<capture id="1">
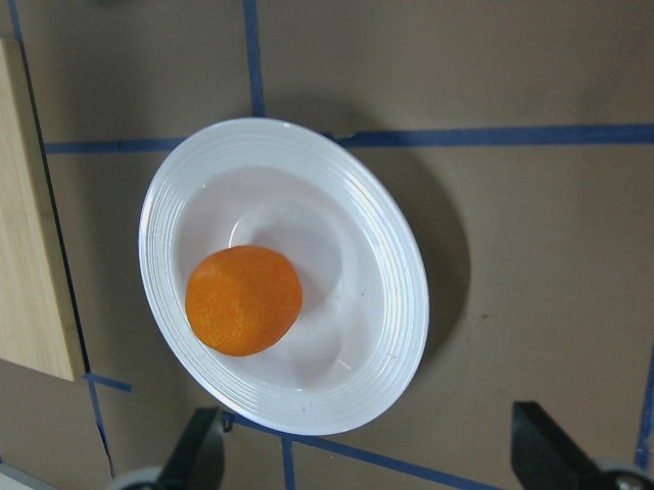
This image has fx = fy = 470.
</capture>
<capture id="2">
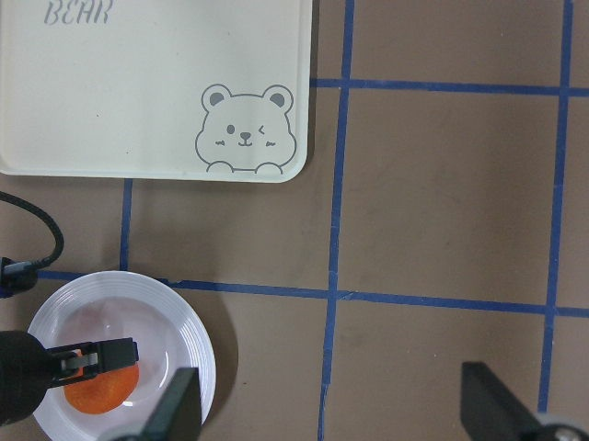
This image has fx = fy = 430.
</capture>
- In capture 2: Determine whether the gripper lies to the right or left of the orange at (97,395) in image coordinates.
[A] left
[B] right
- [B]
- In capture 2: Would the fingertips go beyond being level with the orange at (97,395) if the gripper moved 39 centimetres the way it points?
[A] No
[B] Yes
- [B]
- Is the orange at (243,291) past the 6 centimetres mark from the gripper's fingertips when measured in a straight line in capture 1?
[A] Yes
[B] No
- [A]
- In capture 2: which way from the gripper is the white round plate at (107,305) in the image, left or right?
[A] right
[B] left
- [B]
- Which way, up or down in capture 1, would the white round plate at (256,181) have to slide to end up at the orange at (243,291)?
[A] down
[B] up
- [A]
